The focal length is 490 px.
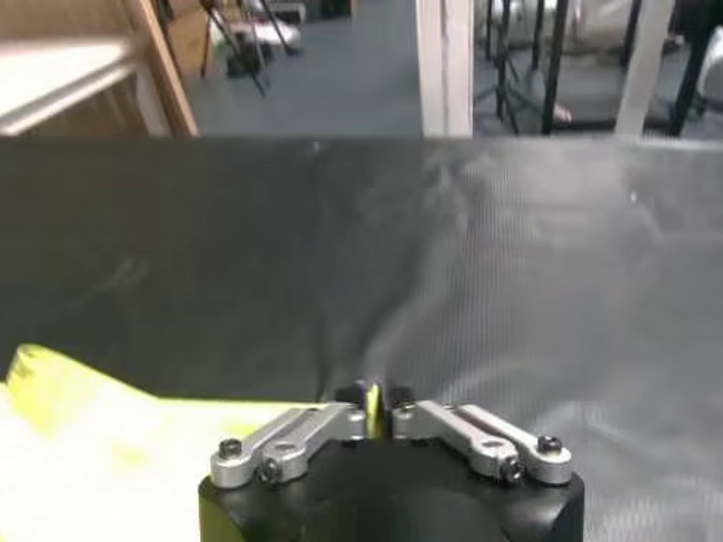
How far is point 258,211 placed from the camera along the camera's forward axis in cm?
42.5

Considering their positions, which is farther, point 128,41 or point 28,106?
point 128,41

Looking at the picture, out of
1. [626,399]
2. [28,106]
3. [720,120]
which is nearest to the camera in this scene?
[626,399]

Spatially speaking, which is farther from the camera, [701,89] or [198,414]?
[701,89]

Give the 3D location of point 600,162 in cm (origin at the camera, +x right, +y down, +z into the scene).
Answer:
(20.6, -9.3, 42.3)

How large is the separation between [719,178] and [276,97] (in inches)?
125.60

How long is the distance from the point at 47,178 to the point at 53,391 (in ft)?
1.223

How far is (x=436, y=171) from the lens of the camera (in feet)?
1.455

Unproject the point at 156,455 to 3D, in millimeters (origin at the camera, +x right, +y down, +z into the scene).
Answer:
(-103, 93, 239)

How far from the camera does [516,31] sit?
10.782 ft

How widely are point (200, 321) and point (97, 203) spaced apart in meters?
0.240

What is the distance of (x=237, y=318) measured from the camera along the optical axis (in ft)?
1.045

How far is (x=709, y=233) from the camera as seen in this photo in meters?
0.333

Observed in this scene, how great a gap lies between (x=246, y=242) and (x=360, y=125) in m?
2.456

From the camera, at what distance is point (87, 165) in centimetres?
55.0

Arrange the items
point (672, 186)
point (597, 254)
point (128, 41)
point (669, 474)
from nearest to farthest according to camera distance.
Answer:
point (669, 474)
point (597, 254)
point (672, 186)
point (128, 41)

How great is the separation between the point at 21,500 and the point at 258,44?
160.10 inches

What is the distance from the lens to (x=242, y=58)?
11.375 ft

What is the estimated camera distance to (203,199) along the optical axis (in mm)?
454

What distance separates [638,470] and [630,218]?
20.5cm

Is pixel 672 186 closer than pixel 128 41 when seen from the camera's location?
Yes

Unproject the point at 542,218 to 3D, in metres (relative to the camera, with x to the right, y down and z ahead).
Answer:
(0.136, -0.039, 0.369)

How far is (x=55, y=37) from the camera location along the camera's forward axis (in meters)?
1.412
